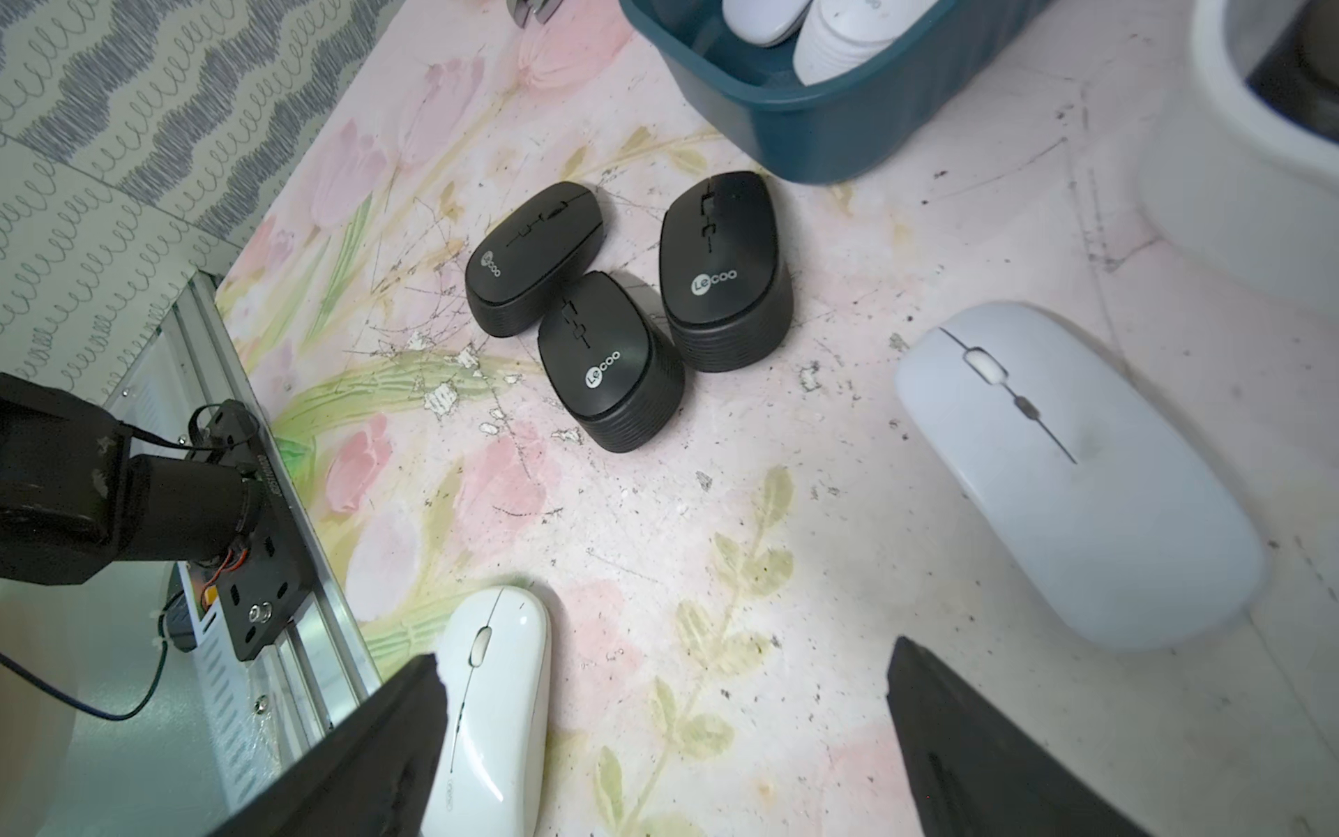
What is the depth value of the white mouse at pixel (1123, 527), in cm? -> 13.6 centimeters
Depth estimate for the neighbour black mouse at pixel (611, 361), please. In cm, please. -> 21.6 centimeters
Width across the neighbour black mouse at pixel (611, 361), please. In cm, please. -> 5.4 centimeters
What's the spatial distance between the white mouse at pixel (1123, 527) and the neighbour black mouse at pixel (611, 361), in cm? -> 18.5 centimeters
